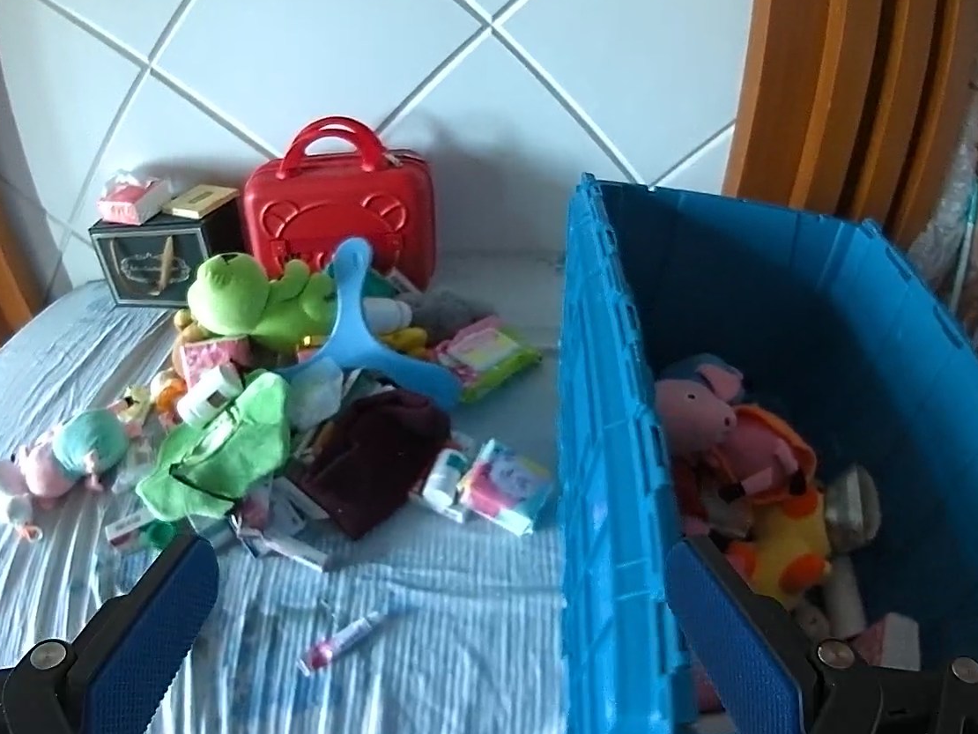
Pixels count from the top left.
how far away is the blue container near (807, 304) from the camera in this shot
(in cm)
62.2 cm
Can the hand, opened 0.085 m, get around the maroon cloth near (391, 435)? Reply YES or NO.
NO
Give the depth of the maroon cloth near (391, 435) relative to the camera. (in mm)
591 mm
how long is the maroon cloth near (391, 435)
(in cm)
16.4 cm
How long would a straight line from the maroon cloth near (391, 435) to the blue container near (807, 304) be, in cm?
58.1 cm
